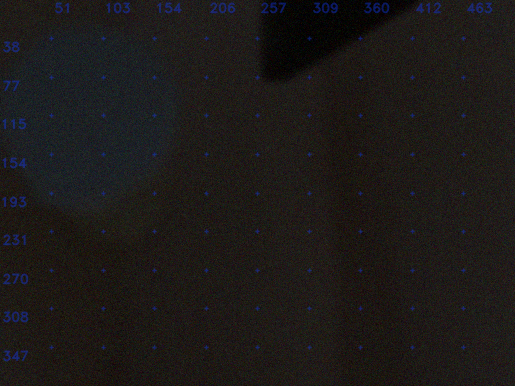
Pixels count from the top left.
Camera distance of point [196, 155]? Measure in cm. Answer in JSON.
{"value_cm": 16.3}

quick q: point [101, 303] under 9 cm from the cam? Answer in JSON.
{"value": false}

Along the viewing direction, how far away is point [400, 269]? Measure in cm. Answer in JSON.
{"value_cm": 16.3}

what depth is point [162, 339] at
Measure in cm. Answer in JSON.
{"value_cm": 15.3}

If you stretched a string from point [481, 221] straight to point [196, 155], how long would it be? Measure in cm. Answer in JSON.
{"value_cm": 6.7}

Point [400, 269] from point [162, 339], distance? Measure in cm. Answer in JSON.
{"value_cm": 5.6}

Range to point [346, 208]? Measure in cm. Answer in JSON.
{"value_cm": 16.5}

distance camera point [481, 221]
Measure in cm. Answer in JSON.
{"value_cm": 16.8}

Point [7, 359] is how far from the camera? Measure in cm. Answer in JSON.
{"value_cm": 14.8}

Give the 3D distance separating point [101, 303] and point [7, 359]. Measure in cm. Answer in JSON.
{"value_cm": 2.4}

